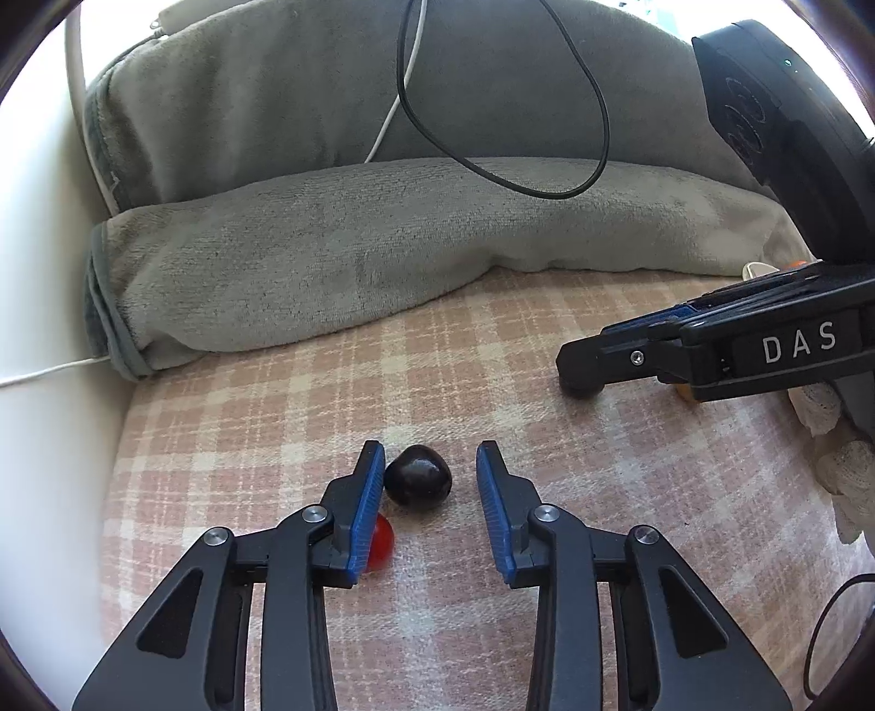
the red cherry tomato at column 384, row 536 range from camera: 0.10 meters
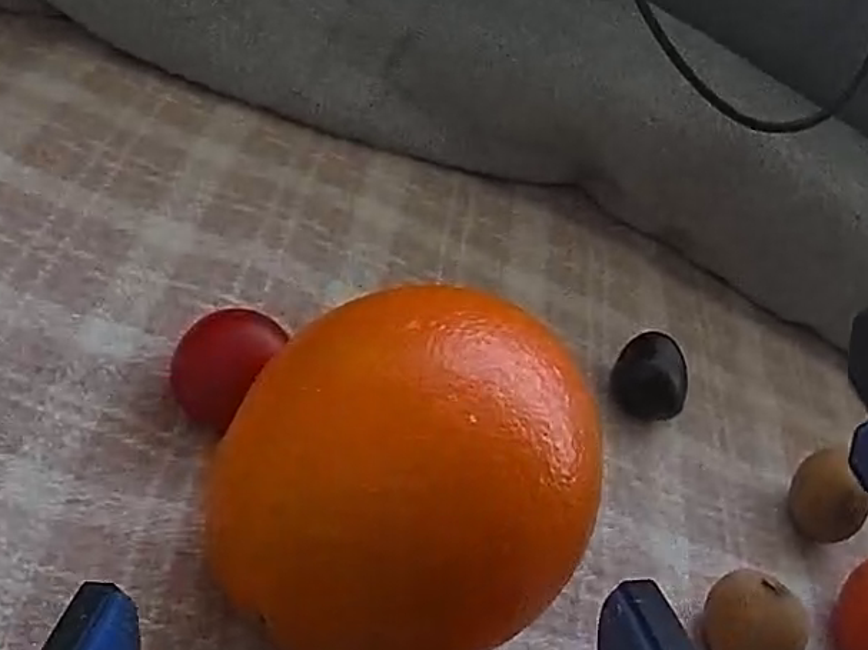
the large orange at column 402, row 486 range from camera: 0.12 meters
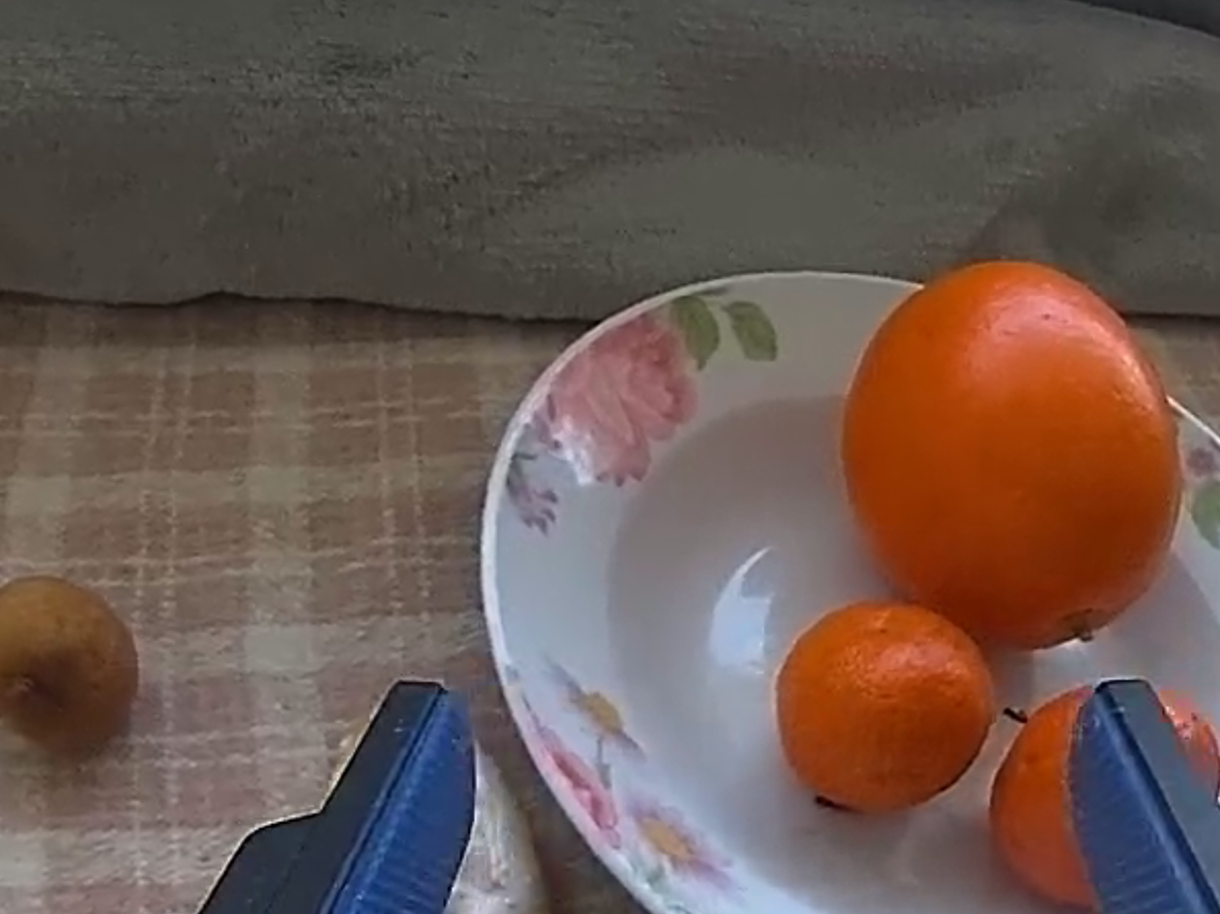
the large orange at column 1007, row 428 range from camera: 0.22 meters
